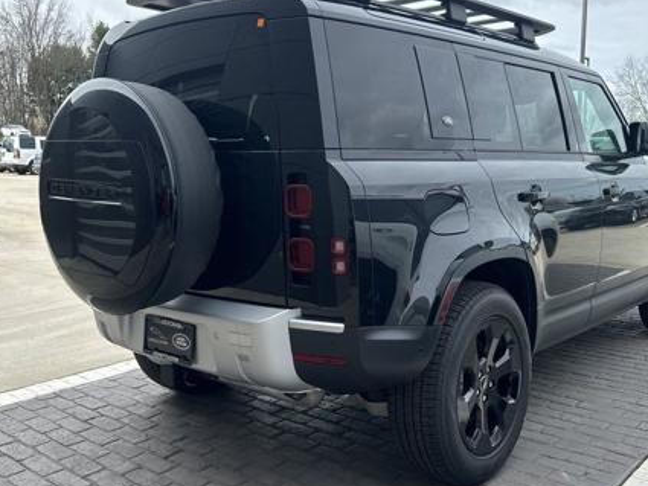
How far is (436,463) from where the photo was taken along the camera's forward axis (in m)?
3.00

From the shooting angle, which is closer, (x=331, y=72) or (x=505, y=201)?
(x=331, y=72)

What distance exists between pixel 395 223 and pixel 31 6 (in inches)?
3026

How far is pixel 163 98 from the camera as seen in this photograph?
291cm

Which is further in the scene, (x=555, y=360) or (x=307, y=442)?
(x=555, y=360)

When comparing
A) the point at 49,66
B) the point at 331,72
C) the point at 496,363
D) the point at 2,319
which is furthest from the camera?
the point at 49,66

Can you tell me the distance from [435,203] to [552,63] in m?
1.84

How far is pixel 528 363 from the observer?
11.3 feet

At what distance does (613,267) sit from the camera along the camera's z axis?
14.7 feet

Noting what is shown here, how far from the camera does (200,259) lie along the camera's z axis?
2881 millimetres

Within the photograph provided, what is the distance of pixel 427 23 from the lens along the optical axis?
11.2 ft

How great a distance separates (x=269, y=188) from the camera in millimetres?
2839

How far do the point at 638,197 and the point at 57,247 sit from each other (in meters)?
3.64

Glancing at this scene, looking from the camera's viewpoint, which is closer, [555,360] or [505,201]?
[505,201]

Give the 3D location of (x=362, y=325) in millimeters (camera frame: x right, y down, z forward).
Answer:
(144, 311, 2732)

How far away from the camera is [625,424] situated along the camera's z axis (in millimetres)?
3917

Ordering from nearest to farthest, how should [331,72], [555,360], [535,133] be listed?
[331,72] → [535,133] → [555,360]

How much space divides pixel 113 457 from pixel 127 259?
1222 millimetres

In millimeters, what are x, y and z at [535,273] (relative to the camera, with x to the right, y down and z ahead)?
(1038, 150, 3541)

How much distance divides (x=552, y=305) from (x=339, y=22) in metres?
1.90

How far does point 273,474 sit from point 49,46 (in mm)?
72956

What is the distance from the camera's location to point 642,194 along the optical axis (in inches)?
191

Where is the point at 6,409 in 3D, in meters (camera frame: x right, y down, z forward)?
(-1.83, 0.96, 4.19)
